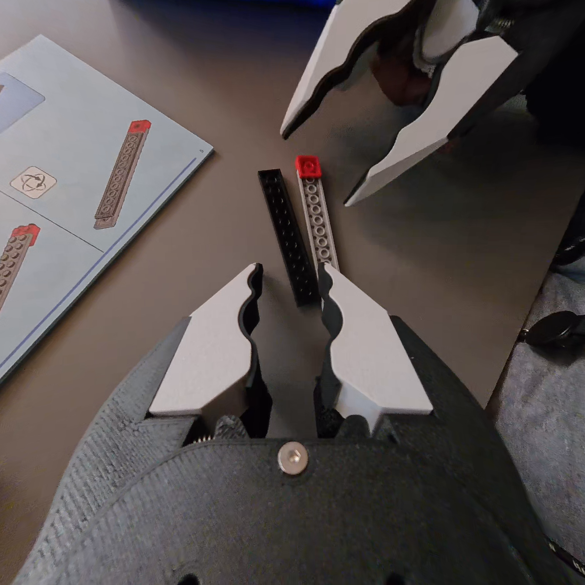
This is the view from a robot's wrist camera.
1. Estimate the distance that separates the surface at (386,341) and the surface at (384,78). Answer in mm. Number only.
203
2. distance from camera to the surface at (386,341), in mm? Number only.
83
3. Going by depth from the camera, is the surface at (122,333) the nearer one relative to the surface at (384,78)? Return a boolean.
true
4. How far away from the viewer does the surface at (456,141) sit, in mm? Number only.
225
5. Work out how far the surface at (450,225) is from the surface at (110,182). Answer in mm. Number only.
245
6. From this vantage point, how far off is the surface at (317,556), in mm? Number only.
39
